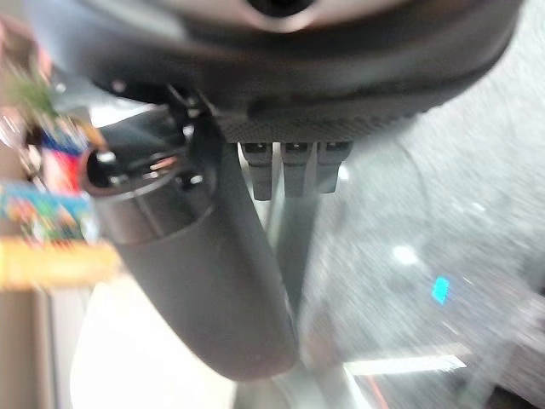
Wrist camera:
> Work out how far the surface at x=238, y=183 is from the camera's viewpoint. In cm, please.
around 7.2 centimetres
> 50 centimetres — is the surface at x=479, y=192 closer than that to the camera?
yes
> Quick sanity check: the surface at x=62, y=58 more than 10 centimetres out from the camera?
no
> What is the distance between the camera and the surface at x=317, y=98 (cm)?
around 5.5 centimetres
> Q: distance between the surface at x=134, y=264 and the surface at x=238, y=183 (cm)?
around 3.4 centimetres
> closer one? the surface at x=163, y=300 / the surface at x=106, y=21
the surface at x=106, y=21
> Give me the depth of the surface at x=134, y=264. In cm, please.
around 6.7 centimetres
